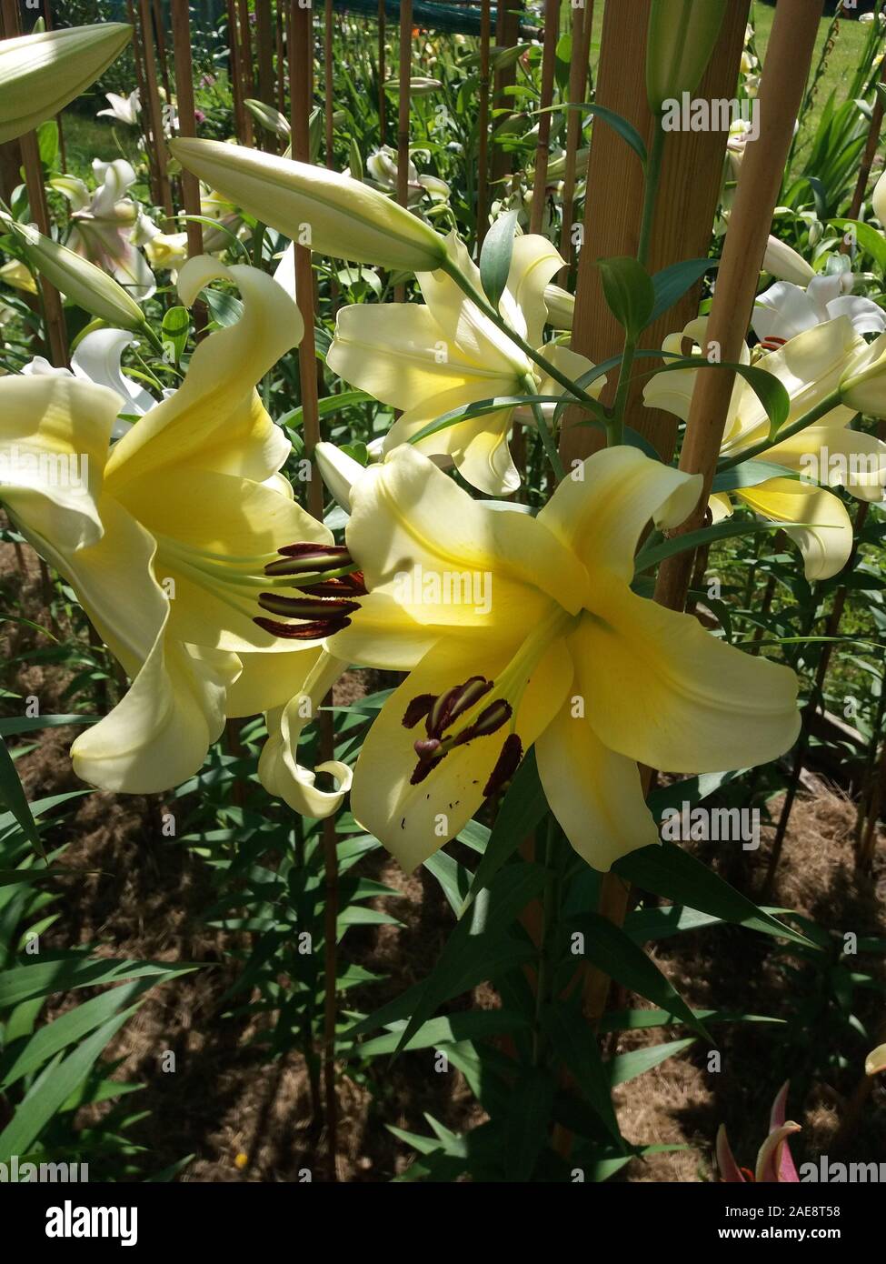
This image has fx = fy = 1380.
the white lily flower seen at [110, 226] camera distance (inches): 49.0
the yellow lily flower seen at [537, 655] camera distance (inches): 22.1
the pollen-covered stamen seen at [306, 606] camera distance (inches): 20.8
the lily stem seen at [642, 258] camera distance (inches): 22.2
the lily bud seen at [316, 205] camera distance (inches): 21.3
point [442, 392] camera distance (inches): 26.9
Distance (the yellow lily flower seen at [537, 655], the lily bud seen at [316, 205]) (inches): 7.8
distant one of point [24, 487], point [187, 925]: point [187, 925]
